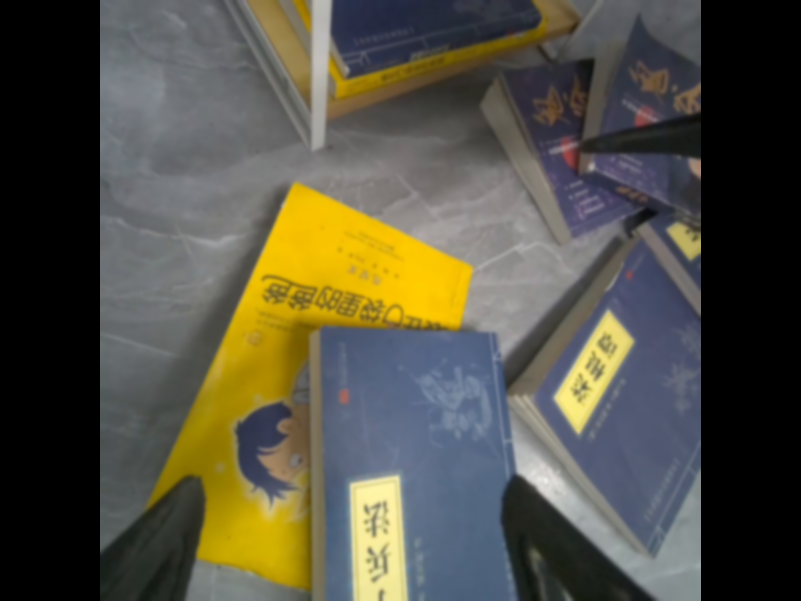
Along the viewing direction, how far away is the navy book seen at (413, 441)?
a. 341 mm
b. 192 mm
b.
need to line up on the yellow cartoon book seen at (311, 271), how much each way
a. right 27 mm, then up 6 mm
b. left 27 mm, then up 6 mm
b.
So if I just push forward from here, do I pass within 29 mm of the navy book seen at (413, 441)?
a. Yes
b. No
b.
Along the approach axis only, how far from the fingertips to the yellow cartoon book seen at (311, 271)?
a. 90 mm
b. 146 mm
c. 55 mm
b.
